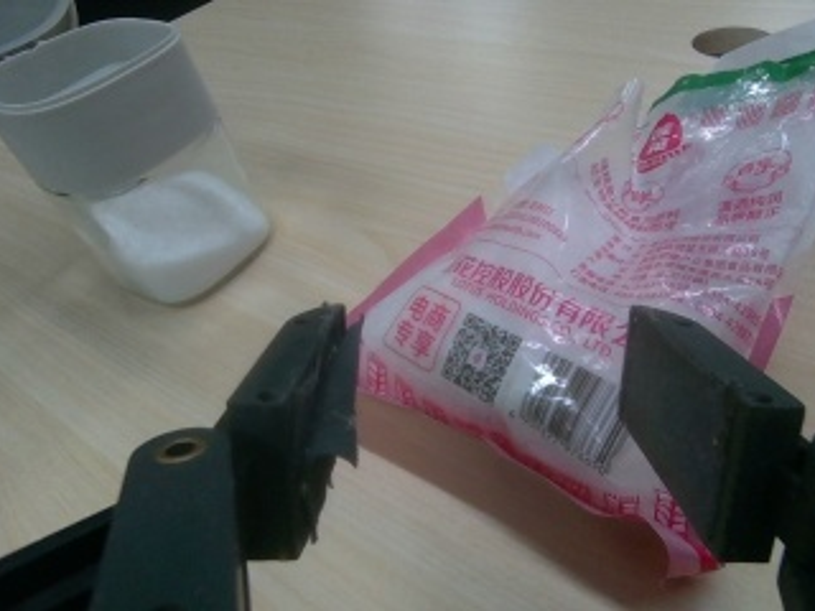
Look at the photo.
In reality, the white lid at (95, 105) is 3.0 in wide.
